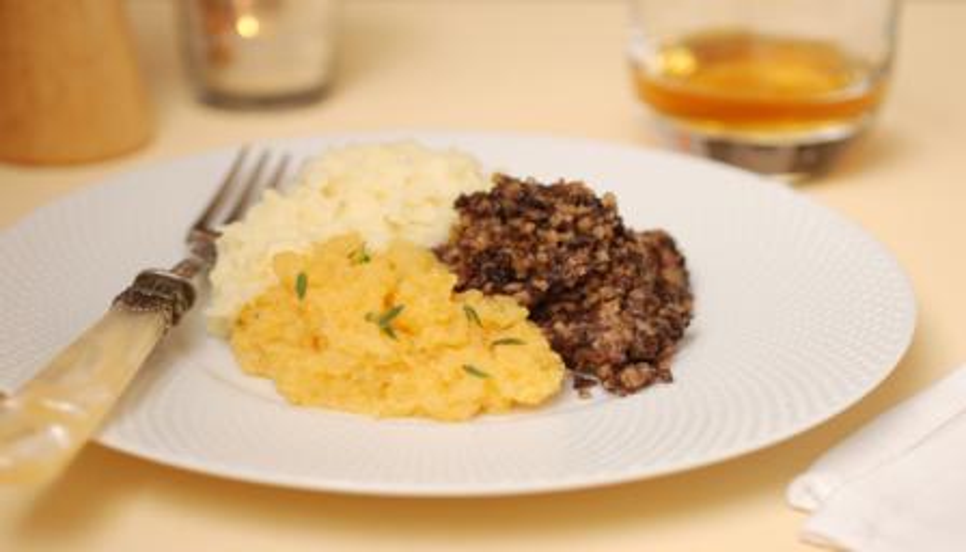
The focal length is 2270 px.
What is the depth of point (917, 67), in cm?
97.2
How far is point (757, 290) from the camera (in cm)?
67.3
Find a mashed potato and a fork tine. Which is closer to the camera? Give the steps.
Mashed potato: pixel (391, 335), depth ≈ 59.8 cm
Fork tine: pixel (223, 190), depth ≈ 73.2 cm
Compare the depths: 59.8 < 73.2
Answer: mashed potato
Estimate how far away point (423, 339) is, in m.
0.60
